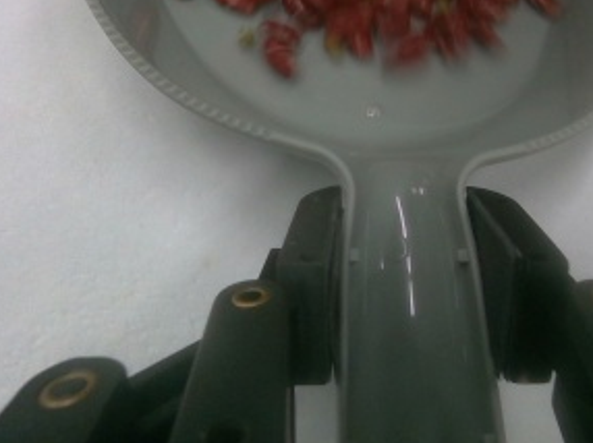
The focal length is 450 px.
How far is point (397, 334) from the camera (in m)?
0.077
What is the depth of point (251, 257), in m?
0.124
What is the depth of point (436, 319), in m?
0.078
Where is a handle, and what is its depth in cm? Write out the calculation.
Location: (417, 375)
Endpoints: (343, 303), (479, 303)
Apparent size = 479 - 343 = 136 px
Actual size ≈ 2.4 cm
Depth = focal length * actual size / apparent size = 450 * 2.4 / 136 = 7.9 cm
